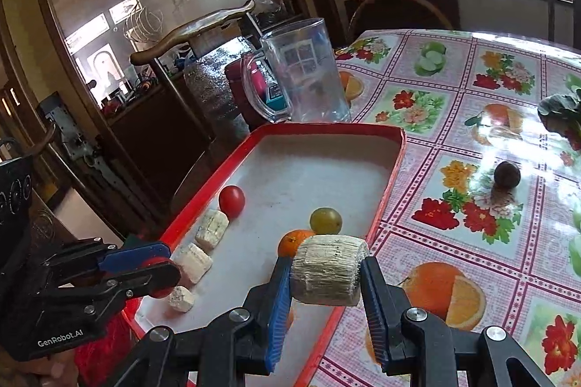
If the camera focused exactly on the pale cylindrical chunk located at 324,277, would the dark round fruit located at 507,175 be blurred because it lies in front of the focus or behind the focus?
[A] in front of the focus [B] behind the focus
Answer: [B]
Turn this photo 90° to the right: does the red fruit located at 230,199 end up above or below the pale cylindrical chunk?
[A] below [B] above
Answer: [B]
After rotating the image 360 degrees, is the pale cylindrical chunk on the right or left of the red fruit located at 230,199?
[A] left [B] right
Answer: [B]
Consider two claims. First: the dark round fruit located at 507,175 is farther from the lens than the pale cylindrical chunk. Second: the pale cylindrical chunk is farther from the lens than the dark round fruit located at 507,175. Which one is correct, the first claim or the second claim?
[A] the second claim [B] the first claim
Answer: [B]
